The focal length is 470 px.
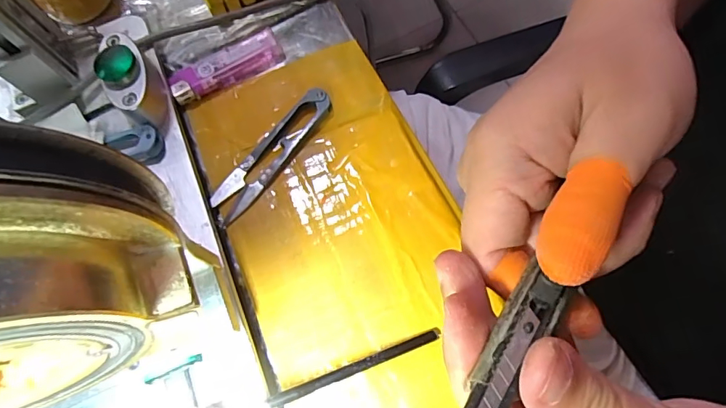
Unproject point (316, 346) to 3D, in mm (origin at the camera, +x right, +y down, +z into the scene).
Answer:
(-24, 74, 246)

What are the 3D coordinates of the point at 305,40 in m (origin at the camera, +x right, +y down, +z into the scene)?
(-0.040, -0.113, 0.325)

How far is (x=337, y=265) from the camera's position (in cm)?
26.0

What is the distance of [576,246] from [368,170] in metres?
0.15

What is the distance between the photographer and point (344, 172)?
0.28m

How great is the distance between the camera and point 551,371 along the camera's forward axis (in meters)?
0.13

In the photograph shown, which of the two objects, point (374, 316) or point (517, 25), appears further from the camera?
point (517, 25)

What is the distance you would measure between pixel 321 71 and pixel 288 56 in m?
0.03

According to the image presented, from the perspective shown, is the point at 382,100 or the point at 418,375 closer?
the point at 418,375

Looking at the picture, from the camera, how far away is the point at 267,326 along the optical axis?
10.05 inches

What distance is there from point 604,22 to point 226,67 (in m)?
0.22

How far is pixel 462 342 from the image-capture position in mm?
145

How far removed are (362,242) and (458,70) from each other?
246 mm

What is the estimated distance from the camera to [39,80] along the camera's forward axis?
0.28 m

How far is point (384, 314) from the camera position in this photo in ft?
0.81

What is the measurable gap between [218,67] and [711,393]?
33.8cm

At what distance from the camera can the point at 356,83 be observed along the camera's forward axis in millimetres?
307

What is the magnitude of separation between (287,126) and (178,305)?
0.18m

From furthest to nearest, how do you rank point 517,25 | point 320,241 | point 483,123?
point 517,25
point 320,241
point 483,123

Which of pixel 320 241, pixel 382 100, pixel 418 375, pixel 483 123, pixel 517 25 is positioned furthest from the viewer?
pixel 517 25

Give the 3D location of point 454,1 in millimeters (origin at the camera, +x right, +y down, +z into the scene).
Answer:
(246, -543, 1266)

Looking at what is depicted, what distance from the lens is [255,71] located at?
0.32m
